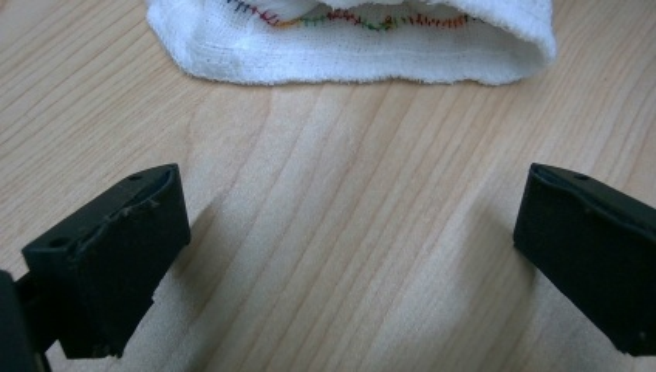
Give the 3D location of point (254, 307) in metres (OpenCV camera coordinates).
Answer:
(-0.019, 0.032, 0.088)

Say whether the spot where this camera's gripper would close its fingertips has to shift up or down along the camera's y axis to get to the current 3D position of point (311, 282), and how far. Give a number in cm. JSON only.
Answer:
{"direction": "down", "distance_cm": 2.4}

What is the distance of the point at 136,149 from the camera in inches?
4.16

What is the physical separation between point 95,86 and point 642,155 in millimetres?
183

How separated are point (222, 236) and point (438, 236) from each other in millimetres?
62

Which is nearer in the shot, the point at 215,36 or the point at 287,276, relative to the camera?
the point at 287,276

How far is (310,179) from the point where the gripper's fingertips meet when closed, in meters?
0.018

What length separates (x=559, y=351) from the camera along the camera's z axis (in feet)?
0.280

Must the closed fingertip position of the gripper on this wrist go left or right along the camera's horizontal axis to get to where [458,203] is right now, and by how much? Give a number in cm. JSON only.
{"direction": "right", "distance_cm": 2.9}

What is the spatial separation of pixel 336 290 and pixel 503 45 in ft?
0.324

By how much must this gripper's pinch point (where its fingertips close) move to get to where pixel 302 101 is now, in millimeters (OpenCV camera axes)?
(-19, -30, 2)

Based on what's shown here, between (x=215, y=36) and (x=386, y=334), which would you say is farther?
(x=215, y=36)

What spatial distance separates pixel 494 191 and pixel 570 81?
5.5 cm

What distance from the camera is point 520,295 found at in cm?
9.0

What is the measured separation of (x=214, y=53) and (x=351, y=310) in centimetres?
9.5

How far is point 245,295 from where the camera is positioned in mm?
89

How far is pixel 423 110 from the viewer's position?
0.112 metres

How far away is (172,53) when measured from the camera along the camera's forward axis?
0.389 feet

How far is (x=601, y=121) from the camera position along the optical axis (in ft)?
0.366

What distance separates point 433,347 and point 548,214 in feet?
0.140

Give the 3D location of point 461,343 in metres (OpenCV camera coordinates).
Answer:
(0.034, 0.040, 0.086)

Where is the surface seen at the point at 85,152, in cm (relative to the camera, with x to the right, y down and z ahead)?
(-7.6, -1.1, 10.5)

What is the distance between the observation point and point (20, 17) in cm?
12.6

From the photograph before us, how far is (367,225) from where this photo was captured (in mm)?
97

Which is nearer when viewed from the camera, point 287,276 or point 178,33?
point 287,276
